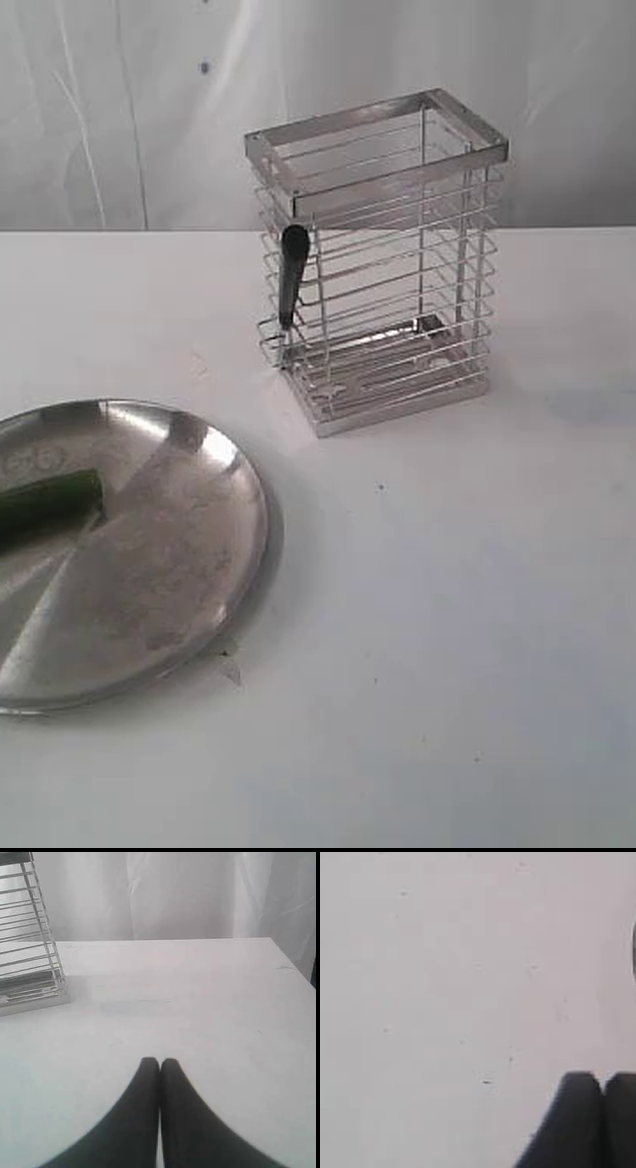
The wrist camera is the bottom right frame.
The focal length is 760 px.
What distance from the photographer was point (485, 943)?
0.368 m

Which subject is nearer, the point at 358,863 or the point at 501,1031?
the point at 501,1031

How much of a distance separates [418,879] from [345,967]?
7.7cm

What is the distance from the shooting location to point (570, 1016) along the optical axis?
315mm

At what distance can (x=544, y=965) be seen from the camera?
1.130 ft

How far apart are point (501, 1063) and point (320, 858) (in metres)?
0.231

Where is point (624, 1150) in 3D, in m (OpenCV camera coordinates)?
(0.018, 0.017, 0.092)

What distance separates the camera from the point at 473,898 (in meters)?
0.402

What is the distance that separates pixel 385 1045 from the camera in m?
0.330

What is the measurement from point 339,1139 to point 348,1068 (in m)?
0.037

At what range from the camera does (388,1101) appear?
0.306m

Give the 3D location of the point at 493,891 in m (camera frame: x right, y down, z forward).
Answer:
(0.008, -0.063, 0.402)

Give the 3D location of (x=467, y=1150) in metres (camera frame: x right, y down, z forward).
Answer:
(-0.003, 0.048, 0.276)

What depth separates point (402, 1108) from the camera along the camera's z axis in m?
0.300

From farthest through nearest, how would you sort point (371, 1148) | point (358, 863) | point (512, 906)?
point (358, 863)
point (512, 906)
point (371, 1148)

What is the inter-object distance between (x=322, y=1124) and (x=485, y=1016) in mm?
76

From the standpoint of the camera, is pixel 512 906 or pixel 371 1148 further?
pixel 512 906

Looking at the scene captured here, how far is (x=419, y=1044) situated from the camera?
32.6cm

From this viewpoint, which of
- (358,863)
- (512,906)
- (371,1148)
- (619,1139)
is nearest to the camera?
(619,1139)

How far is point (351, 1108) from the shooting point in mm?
307

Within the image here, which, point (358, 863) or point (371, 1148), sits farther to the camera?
point (358, 863)

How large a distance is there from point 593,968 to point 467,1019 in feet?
0.195
